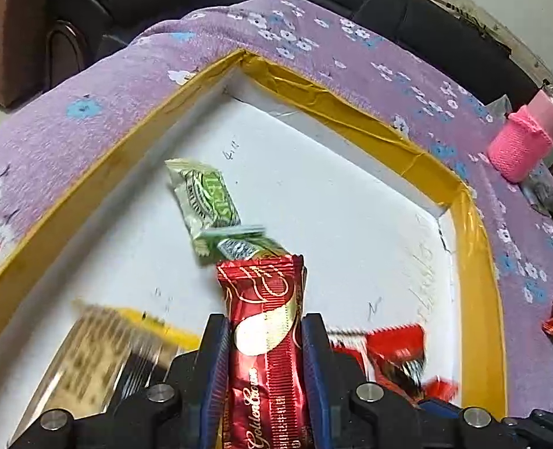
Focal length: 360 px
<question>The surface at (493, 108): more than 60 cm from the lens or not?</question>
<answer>Yes.</answer>
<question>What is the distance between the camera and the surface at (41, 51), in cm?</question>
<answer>101.7 cm.</answer>
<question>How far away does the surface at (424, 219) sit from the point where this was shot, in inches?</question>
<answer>11.2 in.</answer>
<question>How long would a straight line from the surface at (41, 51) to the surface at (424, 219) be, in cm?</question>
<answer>139.9 cm.</answer>
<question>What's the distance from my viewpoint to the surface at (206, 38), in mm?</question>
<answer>294 mm.</answer>
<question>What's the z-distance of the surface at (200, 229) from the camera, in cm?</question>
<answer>16.7 cm.</answer>
